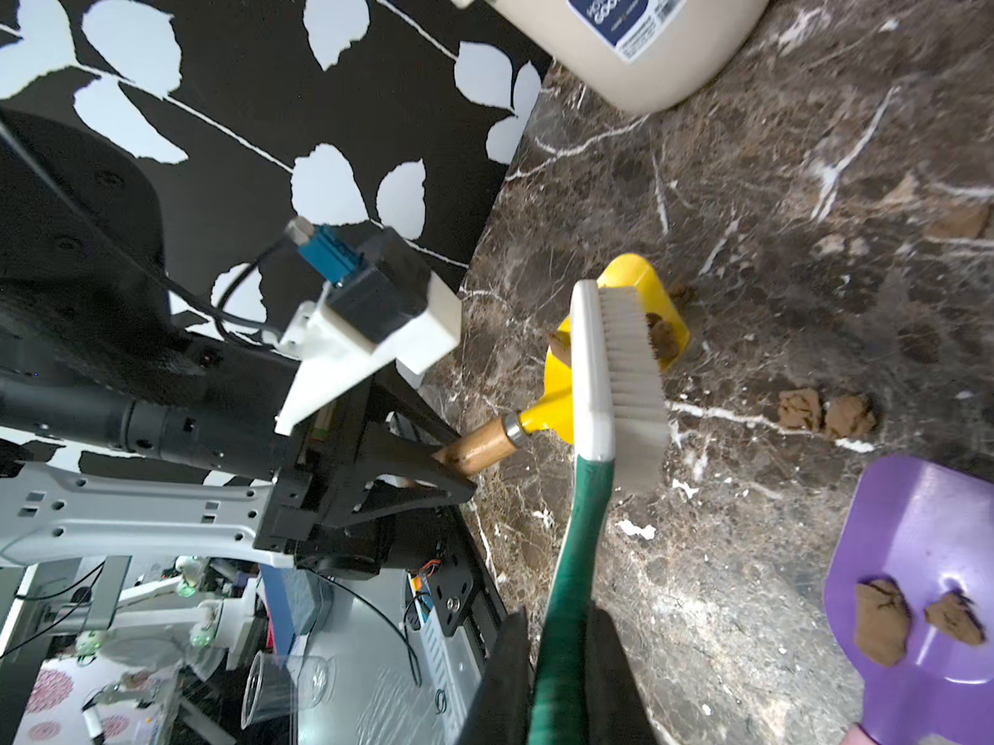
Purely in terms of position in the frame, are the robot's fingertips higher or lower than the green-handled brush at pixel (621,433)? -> lower
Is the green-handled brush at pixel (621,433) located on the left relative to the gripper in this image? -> nope
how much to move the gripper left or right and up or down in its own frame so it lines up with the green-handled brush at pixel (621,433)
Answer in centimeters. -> right by 1.8 / up by 2.7
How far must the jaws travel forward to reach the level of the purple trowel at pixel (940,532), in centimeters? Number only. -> 5.8
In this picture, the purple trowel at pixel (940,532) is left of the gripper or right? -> right
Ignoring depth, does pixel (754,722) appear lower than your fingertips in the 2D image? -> yep
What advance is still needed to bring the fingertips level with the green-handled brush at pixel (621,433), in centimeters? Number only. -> 3.3
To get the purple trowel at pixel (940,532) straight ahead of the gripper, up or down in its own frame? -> down
